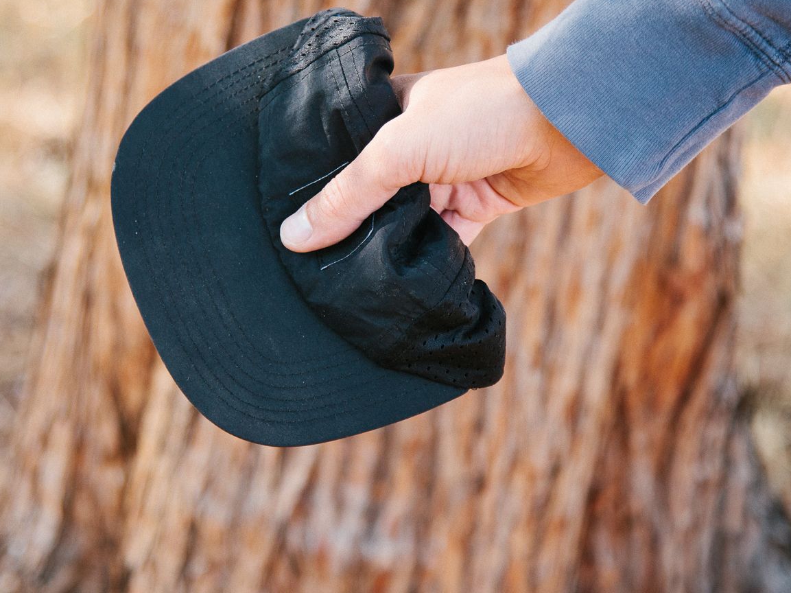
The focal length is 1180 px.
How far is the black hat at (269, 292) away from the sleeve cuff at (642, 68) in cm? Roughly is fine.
19 centimetres
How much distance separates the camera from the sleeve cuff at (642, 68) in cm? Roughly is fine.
49 centimetres
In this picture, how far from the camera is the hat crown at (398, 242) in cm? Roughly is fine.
52 centimetres
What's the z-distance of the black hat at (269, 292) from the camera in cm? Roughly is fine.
54 centimetres
